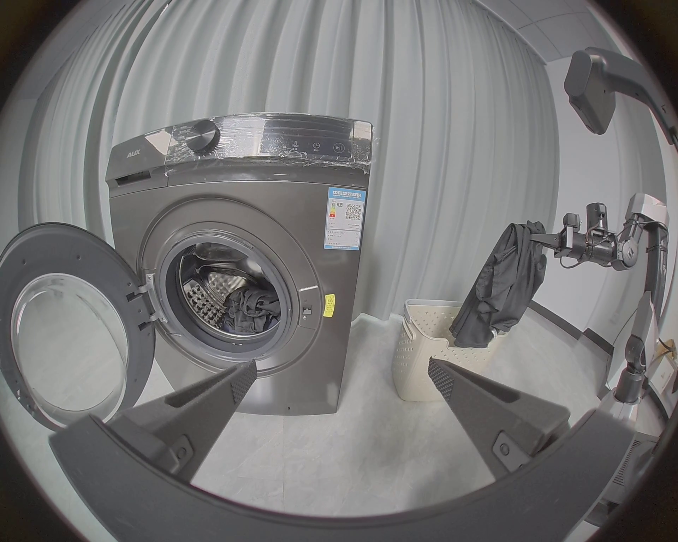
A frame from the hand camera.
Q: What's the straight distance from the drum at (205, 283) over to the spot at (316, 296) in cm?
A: The drum at (205, 283) and the spot at (316, 296) are 54.4 centimetres apart.
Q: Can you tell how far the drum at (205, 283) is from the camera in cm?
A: Along the camera's viewing axis, the drum at (205, 283) is 63.0 centimetres out.
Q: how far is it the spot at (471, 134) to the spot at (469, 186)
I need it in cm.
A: As the crow flies, the spot at (471, 134) to the spot at (469, 186) is 32.3 centimetres.
